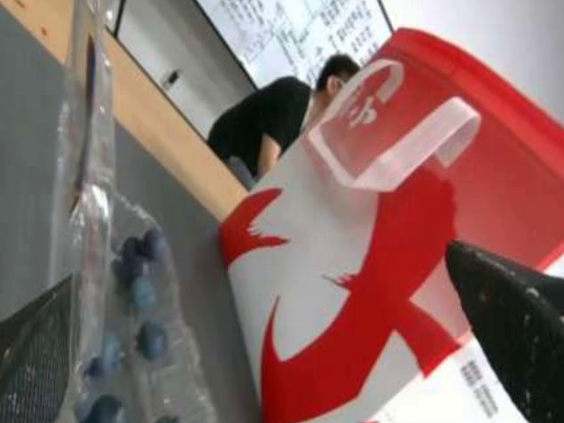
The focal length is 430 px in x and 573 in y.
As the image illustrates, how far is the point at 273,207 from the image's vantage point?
0.484 metres

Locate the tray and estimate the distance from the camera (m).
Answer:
(144,408), 0.239 m

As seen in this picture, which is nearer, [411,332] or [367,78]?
[411,332]

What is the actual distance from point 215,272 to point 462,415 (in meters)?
0.257

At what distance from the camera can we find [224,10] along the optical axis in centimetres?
253.2

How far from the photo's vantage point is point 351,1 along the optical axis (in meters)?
2.854

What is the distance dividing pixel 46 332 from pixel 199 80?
9.547ft

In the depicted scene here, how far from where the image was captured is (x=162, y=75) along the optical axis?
2.755 metres

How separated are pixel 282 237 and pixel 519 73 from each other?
3465 millimetres

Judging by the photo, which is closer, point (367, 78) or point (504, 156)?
point (504, 156)

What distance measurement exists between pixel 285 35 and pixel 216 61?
0.472 meters

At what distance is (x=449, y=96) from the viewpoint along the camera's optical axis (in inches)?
15.25

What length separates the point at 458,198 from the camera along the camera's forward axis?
348 millimetres

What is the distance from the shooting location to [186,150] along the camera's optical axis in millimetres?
654

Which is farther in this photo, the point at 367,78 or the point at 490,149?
the point at 367,78

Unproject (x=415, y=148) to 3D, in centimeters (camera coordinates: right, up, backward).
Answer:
(9.9, 3.5, -34.0)

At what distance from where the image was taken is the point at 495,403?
330mm

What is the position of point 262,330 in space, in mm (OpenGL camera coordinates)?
(-21, -88, -415)
